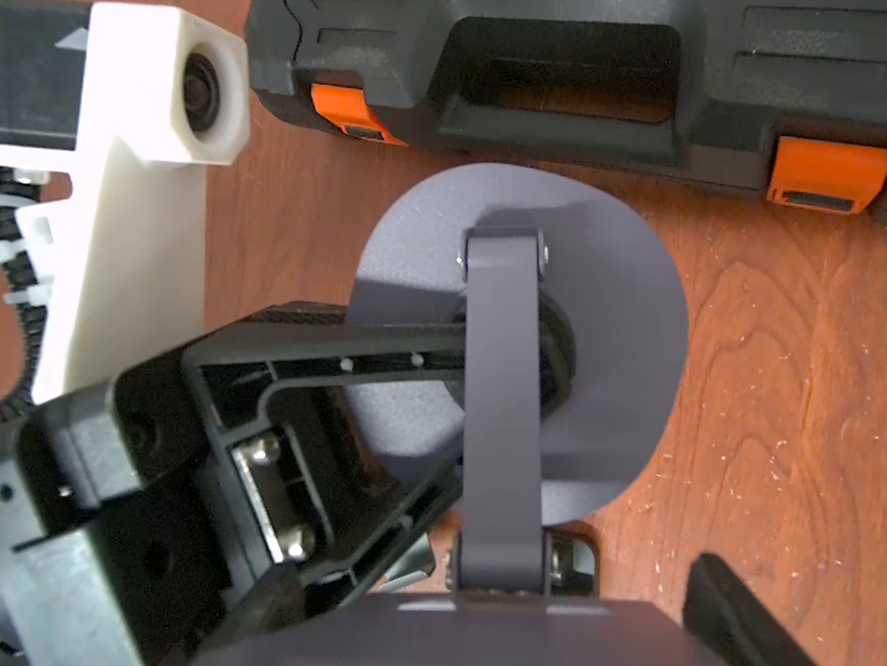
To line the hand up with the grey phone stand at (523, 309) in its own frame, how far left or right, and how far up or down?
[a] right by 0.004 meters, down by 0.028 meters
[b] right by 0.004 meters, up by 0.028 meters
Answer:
b
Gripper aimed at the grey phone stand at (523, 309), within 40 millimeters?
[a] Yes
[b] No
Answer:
a
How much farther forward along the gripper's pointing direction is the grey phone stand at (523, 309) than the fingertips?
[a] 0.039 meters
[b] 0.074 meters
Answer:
a
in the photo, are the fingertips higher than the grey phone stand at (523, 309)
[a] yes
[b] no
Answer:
b
